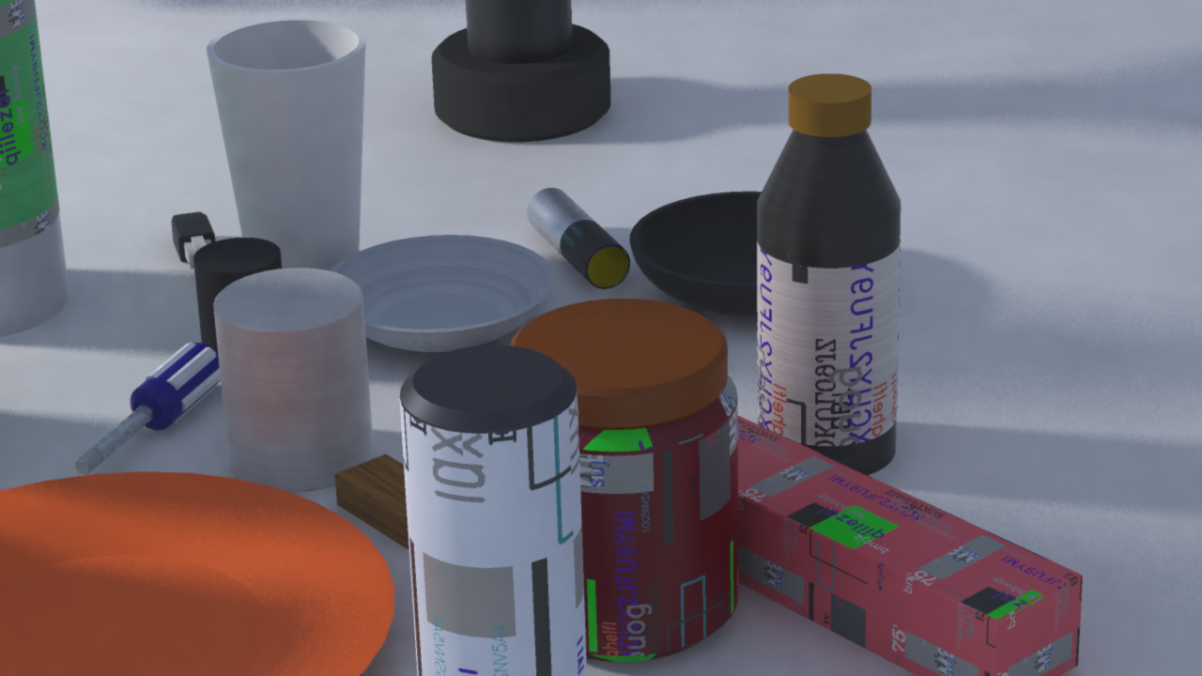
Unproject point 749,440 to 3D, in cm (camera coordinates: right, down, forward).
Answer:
(5.3, 3.7, 101.7)

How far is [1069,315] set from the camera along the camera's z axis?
3.895 ft

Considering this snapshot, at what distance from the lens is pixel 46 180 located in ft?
3.915

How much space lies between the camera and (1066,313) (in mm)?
1190

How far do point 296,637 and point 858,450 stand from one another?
23.1cm

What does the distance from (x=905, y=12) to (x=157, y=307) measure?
1.646 feet

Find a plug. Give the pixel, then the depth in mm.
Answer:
[191,235], 1256 mm

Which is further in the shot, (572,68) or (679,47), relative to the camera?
(679,47)

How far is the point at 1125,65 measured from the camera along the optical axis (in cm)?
145.3

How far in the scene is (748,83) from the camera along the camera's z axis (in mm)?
1444

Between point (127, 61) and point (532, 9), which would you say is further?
point (127, 61)

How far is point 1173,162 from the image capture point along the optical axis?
4.377ft

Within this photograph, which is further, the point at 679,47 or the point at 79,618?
the point at 679,47

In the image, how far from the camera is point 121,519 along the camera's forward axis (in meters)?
1.031

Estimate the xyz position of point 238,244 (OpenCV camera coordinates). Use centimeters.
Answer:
(-14.9, -3.8, 116.5)

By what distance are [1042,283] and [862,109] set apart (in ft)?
0.756

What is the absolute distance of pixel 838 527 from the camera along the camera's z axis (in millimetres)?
960

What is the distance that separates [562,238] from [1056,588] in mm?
379

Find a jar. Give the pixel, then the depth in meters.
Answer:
[650, 471], 0.917 meters
